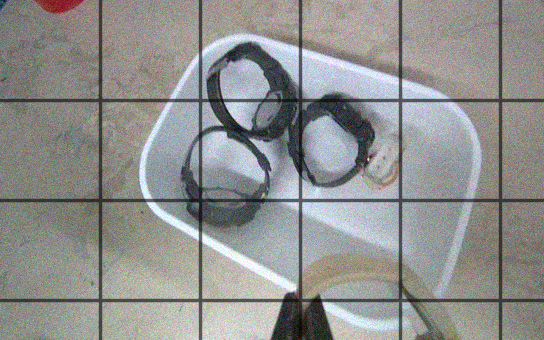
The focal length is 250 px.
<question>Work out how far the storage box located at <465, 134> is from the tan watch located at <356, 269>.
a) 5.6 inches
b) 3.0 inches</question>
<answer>a</answer>
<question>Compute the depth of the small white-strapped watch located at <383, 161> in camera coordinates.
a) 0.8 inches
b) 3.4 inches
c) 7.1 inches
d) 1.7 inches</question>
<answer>c</answer>
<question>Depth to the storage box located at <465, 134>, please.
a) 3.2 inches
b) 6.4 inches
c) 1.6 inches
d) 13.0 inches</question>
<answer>b</answer>
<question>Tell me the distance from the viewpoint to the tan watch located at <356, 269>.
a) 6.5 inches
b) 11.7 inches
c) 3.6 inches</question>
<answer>c</answer>
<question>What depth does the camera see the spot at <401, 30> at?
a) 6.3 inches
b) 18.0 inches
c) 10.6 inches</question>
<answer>c</answer>
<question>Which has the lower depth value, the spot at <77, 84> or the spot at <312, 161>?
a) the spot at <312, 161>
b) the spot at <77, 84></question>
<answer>a</answer>
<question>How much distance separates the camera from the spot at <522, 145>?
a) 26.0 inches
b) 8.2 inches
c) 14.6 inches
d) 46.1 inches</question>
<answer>b</answer>
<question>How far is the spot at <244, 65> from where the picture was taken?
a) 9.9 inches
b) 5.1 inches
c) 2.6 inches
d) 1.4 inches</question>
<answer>a</answer>
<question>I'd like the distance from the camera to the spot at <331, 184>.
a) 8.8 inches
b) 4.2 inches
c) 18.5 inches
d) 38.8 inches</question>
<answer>a</answer>
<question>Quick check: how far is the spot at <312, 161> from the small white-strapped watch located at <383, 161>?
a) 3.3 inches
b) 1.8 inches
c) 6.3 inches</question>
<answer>a</answer>
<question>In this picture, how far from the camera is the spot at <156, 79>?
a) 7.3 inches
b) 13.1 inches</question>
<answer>b</answer>
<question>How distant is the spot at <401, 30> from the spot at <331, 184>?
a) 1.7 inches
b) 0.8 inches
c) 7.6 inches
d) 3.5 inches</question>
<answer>c</answer>
